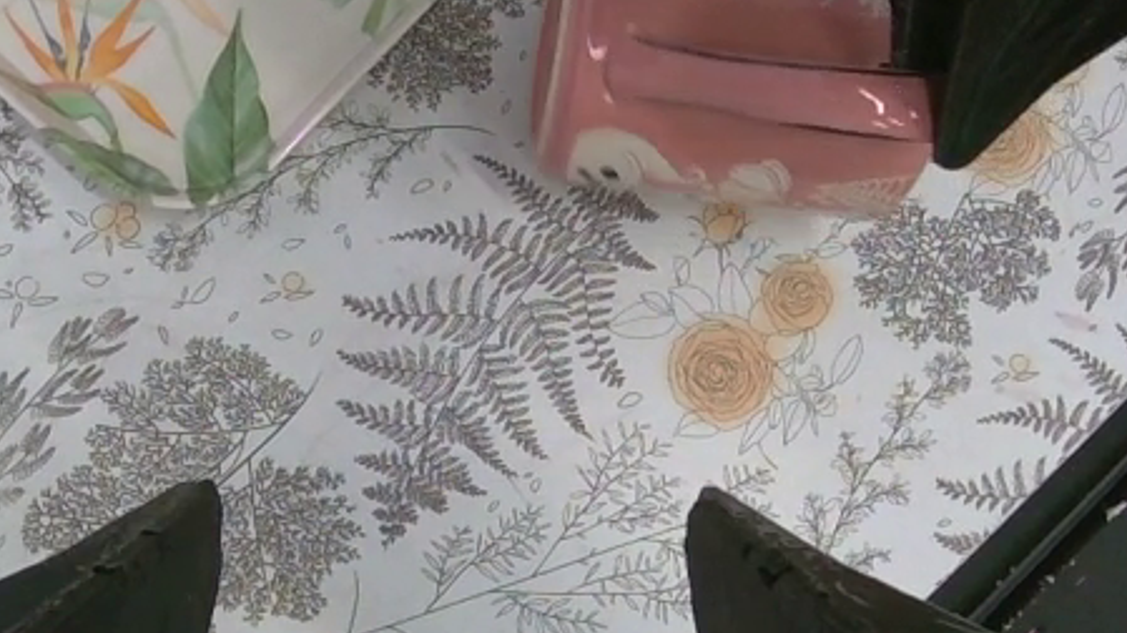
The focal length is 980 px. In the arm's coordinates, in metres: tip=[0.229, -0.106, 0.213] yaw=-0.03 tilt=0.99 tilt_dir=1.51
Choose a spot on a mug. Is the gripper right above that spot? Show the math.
Mug: pixel (711, 61)
Spot straight below the gripper: (420, 508)
Gap right in the image ≈ 0.075 m
Gap up in the image ≈ 0.122 m
Image right, in the arm's axes = (cos(yaw), sin(yaw)) = (cos(-0.03), sin(-0.03)) = (1.000, -0.030)
Image up, in the arm's axes = (-sin(yaw), cos(yaw)) = (0.030, 1.000)
Move = gap right * image right + gap up * image up = 0.075 * (1.000, -0.030) + 0.122 * (0.030, 1.000) = (0.079, 0.120) m
New position = tip + move = (0.229, -0.106) + (0.079, 0.120) = (0.308, 0.014) m
Length of the move = sqrt(0.079^2 + 0.120^2) = 0.144 m
Lined up (within 0.02 m)? 0.144 >= 0.02, so no
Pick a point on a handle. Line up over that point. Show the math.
Handle: pixel (877, 104)
Spot straight below the gripper: (420, 508)
Gap right in the image ≈ 0.114 m
Gap up in the image ≈ 0.104 m
Image right, in the arm's axes = (cos(yaw), sin(yaw)) = (cos(-0.03), sin(-0.03)) = (1.000, -0.030)
Image up, in the arm's axes = (-sin(yaw), cos(yaw)) = (0.030, 1.000)
Move = gap right * image right + gap up * image up = 0.114 * (1.000, -0.030) + 0.104 * (0.030, 1.000) = (0.117, 0.101) m
New position = tip + move = (0.229, -0.106) + (0.117, 0.101) = (0.346, -0.005) m
Length of the move = sqrt(0.117^2 + 0.101^2) = 0.155 m
Lined up already (within 0.02 m)? 0.155 >= 0.02, so no
